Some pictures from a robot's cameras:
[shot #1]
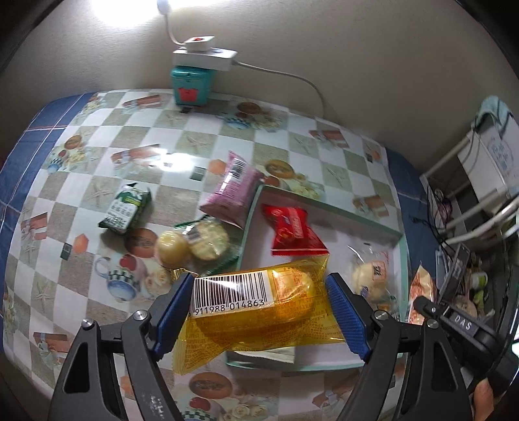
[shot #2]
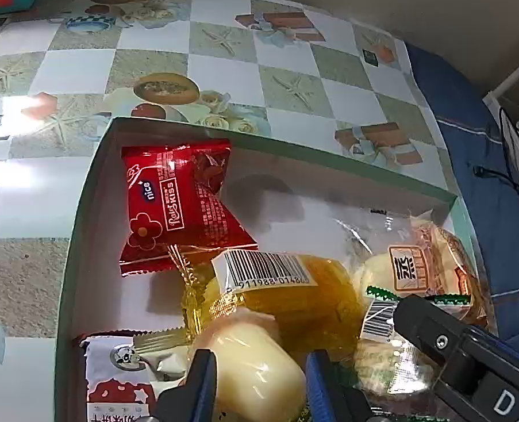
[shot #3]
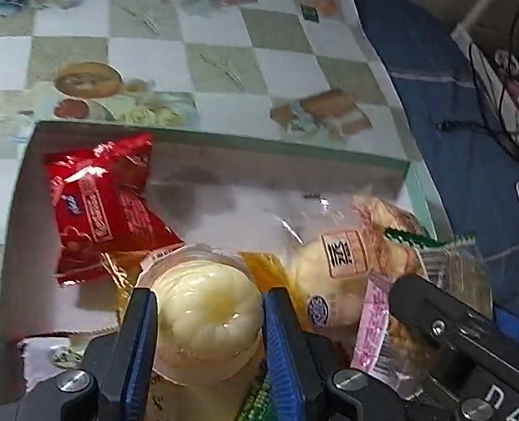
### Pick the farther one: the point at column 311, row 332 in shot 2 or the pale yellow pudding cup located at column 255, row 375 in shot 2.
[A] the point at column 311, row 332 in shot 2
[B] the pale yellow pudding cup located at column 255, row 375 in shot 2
A

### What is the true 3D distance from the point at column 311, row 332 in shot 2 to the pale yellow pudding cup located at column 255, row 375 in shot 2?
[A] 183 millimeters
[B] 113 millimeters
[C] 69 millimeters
C

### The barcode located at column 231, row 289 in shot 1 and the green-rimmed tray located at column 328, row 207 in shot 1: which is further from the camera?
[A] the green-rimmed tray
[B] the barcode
A

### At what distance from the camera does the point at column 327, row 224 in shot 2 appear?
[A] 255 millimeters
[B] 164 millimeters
A

